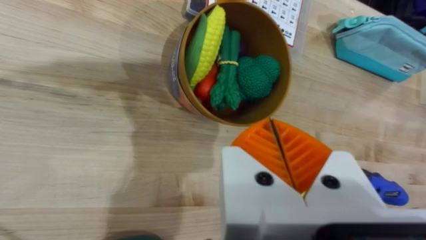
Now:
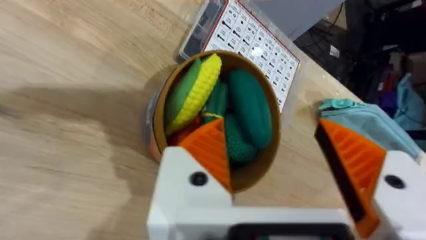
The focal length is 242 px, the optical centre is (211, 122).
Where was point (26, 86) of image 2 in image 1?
[73, 70]
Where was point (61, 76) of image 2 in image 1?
[95, 55]
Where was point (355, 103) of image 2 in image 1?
[368, 18]
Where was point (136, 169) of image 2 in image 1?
[173, 120]
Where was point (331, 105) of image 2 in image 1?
[344, 26]
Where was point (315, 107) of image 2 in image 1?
[329, 31]
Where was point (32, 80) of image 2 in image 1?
[75, 64]
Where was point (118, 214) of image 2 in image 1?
[168, 157]
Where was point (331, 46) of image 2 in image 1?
out of view
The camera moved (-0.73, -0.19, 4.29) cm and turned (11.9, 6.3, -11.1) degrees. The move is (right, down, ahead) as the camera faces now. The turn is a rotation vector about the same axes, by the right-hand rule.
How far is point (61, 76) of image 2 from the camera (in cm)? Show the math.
Same point in image 1: (95, 55)
Lens distortion: small
Corrected for the turn = (95, 55) rotated by (-11.9, -6.3, 11.1) degrees = (77, 81)
Parallax in x = 77 - 61 = 16 px
Pixels from centre = 77 - 211 = -134 px
Depth = (focal length * move right - pixels from centre * move ahead) / parallax = (242 * (-0.73) - (-134) * 4.29) / 16 = (-176.66 - (-574.86)) / 16 = 398.2 / 16 = 24.9 cm
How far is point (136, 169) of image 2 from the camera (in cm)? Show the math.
Same point in image 1: (173, 120)
Lens distortion: small
Corrected for the turn = (173, 120) rotated by (-11.9, -6.3, 11.1) degrees = (140, 161)
Parallax in y = 161 - 169 = -8 px, too small to triangulate
Estimated depth ~ 27.8 cm
